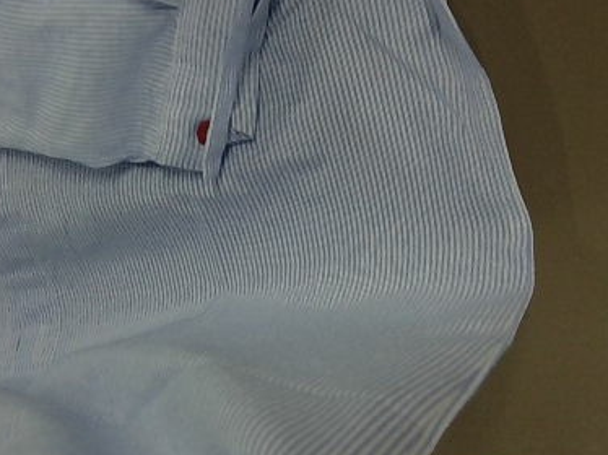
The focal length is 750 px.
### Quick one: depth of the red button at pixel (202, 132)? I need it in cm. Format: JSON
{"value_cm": 34.2}

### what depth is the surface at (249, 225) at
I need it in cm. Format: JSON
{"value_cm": 35.5}

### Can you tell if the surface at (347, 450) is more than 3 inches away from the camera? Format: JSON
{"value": true}

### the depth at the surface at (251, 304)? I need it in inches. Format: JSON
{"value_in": 14.2}

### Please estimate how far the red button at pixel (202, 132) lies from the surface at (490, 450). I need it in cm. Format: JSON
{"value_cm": 19.9}

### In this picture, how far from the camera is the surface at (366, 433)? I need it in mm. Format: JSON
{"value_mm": 194}

